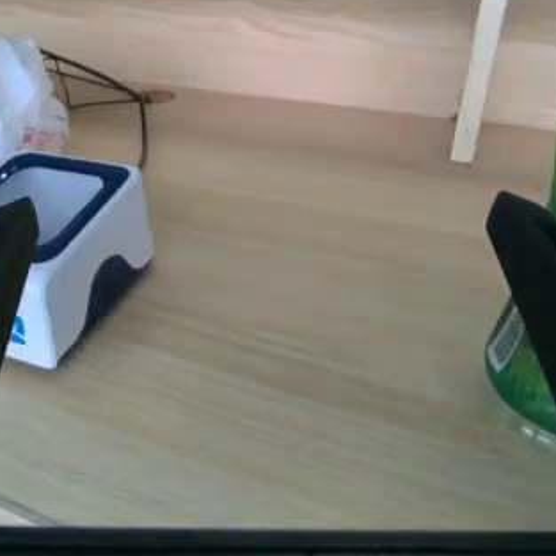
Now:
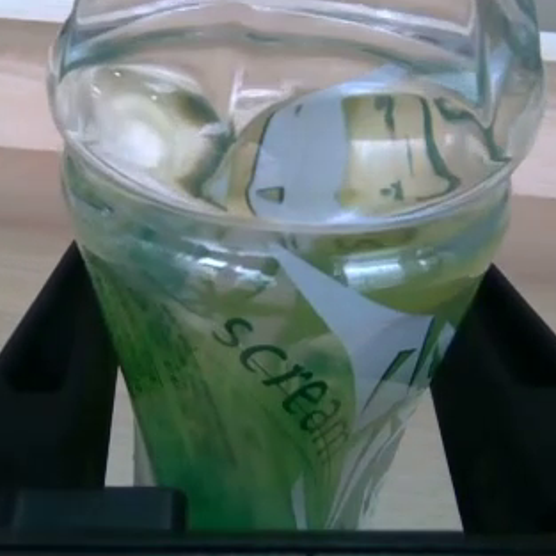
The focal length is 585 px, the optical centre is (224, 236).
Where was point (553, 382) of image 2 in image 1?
on the gripper
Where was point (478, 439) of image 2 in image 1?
on the gripper
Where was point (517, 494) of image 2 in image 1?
on the gripper
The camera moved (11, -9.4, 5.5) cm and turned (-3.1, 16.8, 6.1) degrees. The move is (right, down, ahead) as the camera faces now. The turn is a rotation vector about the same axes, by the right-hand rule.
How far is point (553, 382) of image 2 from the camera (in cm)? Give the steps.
Same point in image 1: it moves with the camera, so can't triangulate
Estimated depth ≈ 8.3 cm
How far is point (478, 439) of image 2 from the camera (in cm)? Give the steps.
Same point in image 1: it moves with the camera, so can't triangulate
Estimated depth ≈ 8.6 cm
